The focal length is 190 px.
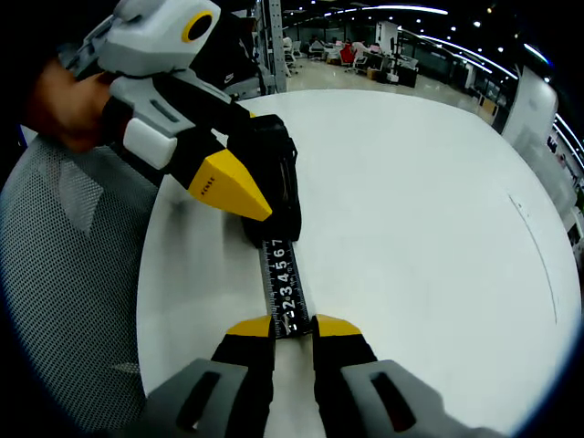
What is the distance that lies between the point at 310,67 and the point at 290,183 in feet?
16.795

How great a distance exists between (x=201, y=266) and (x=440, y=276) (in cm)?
21.3

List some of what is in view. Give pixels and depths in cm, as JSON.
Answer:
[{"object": "black tape measure", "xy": [274, 178], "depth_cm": 12.0}, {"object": "blade", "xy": [281, 274], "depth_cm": 13.0}]

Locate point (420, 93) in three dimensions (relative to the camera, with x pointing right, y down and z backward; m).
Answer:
(2.645, -2.804, -2.692)

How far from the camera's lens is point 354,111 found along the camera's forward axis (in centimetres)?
31.8

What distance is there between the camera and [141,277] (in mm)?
144

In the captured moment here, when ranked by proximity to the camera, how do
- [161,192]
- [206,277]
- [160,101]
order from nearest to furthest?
[160,101] < [206,277] < [161,192]

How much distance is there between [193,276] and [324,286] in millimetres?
110

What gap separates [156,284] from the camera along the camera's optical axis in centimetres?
14.1

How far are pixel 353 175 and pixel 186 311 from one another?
0.707 feet

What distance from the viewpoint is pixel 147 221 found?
0.659ft

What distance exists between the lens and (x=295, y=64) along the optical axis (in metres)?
3.795

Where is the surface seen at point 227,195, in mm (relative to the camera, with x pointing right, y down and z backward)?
(-37, -17, -101)

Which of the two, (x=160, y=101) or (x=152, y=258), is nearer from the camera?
(x=160, y=101)

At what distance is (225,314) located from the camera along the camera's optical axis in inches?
5.05

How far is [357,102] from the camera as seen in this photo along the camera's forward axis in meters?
0.353

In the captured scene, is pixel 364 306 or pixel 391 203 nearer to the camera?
pixel 364 306

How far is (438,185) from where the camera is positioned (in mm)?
197
